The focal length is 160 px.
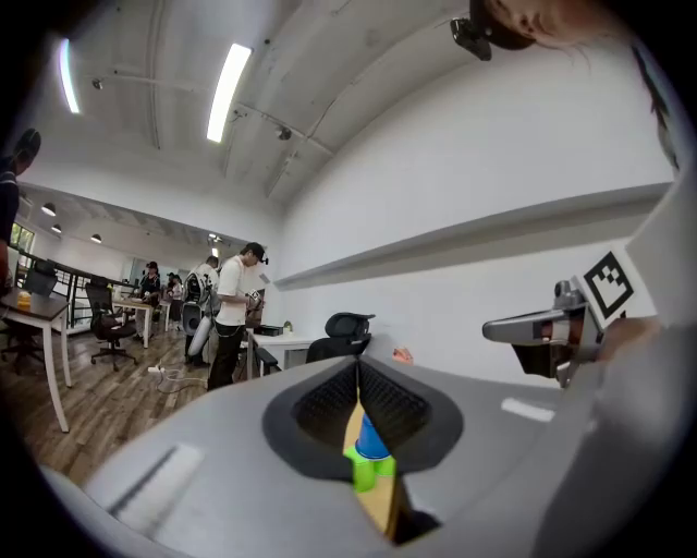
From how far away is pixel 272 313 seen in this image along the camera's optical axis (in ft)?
8.651

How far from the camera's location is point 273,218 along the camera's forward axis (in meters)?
2.906

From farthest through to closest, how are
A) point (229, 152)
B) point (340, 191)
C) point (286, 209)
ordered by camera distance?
point (286, 209) → point (229, 152) → point (340, 191)

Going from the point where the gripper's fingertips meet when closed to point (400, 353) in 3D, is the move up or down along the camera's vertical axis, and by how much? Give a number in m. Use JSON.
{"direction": "down", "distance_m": 0.255}

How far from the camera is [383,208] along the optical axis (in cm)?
106.3

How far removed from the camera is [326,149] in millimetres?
1778

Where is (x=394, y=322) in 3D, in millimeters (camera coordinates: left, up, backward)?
(-281, -289, -1009)

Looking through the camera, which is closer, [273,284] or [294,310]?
[294,310]

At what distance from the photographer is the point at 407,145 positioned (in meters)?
0.984

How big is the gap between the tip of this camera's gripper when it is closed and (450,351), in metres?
0.854

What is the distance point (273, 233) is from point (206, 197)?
4.534 feet

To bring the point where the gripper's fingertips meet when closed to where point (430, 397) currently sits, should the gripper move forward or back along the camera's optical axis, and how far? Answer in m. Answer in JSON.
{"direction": "back", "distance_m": 0.057}

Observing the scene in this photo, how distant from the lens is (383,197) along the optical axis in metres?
1.080

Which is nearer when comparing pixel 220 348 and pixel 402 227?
pixel 402 227

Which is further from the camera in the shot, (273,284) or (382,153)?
(273,284)

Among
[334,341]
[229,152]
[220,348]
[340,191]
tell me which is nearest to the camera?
[334,341]

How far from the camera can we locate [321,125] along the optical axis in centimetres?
150.5

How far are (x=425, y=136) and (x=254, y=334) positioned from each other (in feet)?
7.348

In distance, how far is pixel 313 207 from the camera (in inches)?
78.43

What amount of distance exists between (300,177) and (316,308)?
2.127m

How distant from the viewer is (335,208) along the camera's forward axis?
154.5 centimetres

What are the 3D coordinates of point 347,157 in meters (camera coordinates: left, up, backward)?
(0.033, 1.341, -1.600)

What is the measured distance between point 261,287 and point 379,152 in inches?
142.60

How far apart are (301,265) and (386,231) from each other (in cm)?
120.6

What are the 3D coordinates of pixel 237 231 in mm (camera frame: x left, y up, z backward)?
(1953, 787, -2460)

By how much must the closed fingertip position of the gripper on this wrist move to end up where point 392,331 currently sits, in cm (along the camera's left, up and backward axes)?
(-26.0, -30.0, -89.7)

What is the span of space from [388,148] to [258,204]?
260.9 cm
